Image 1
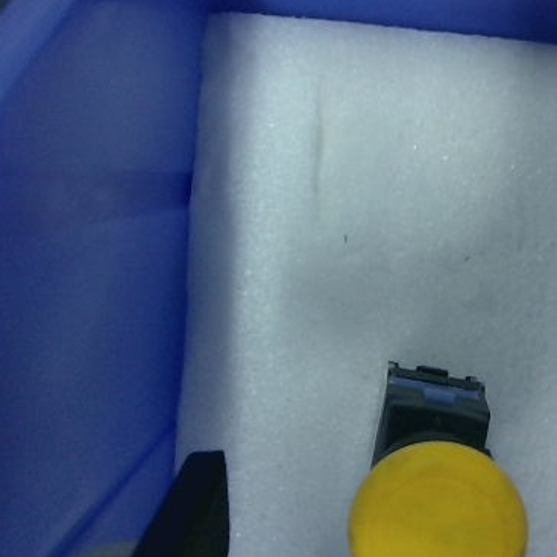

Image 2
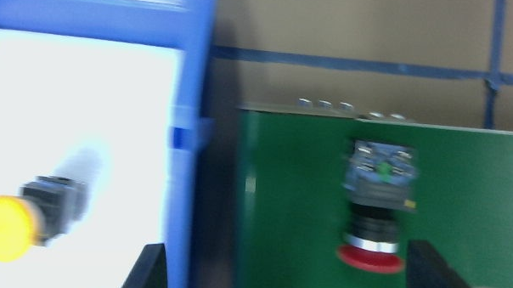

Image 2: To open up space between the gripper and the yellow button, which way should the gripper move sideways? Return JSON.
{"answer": "right"}
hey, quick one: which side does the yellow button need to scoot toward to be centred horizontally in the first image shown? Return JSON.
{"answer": "left"}
